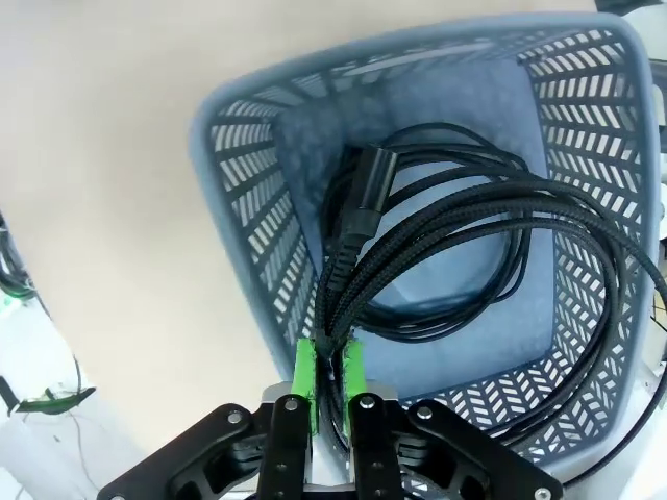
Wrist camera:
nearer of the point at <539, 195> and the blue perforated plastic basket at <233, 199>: the point at <539, 195>
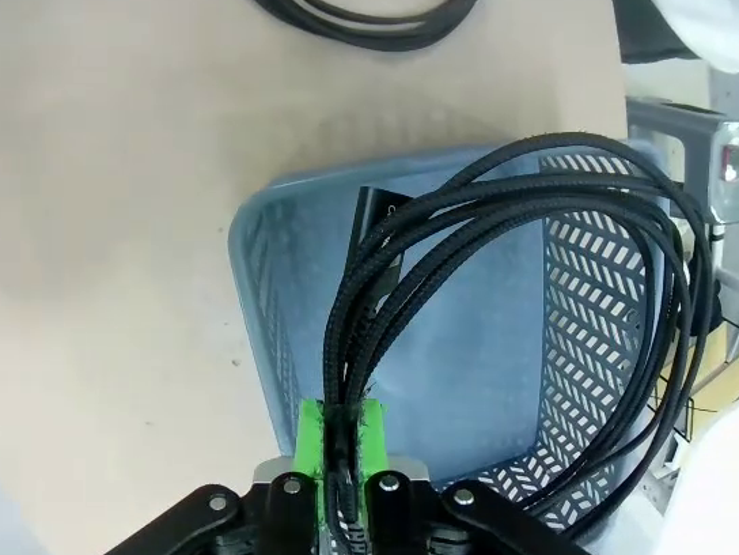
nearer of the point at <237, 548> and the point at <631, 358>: the point at <237, 548>
